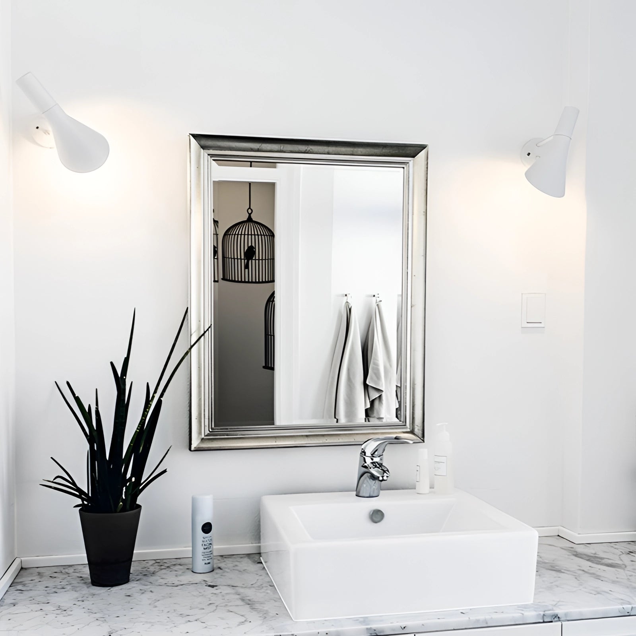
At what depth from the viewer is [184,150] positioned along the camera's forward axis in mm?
1533

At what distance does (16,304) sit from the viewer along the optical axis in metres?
1.46

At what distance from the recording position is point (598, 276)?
1.66m

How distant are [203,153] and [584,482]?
4.07 feet

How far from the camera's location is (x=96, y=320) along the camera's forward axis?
1497 mm

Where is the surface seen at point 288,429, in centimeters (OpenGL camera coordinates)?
(-7, -27, -158)

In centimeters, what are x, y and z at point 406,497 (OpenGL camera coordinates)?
(21, -42, -153)

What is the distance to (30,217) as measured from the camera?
4.81ft

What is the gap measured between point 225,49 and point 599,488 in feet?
4.66

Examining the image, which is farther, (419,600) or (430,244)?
(430,244)

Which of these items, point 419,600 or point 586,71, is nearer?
point 419,600

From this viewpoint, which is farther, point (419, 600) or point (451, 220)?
point (451, 220)

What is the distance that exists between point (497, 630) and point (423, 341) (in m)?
0.68

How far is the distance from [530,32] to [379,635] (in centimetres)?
147

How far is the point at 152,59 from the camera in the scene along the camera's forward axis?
1513 mm

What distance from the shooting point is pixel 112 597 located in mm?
1276

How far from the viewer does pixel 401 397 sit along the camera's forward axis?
1.64 m

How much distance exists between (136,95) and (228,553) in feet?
3.56

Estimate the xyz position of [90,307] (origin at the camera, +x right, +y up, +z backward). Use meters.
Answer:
(-0.52, 0.02, -1.49)

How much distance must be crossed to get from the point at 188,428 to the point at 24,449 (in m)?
0.36

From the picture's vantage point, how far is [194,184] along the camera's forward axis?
4.98ft
